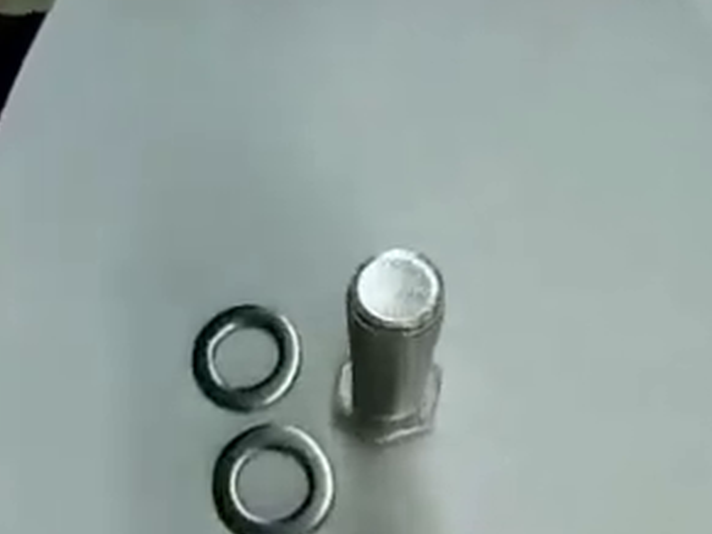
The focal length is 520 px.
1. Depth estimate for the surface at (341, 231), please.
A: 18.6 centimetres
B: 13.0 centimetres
A
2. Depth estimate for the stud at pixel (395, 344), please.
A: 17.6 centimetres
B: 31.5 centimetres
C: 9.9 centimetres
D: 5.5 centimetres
C
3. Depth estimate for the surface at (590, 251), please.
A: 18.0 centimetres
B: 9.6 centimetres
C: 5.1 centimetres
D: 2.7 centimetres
A
